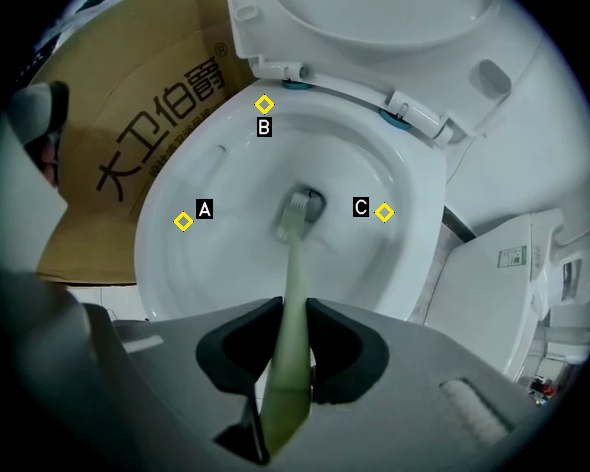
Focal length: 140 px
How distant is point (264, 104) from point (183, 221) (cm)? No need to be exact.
22cm
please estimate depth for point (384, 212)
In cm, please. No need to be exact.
18cm
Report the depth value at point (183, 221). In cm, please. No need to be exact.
18cm
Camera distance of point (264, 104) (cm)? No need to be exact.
17cm
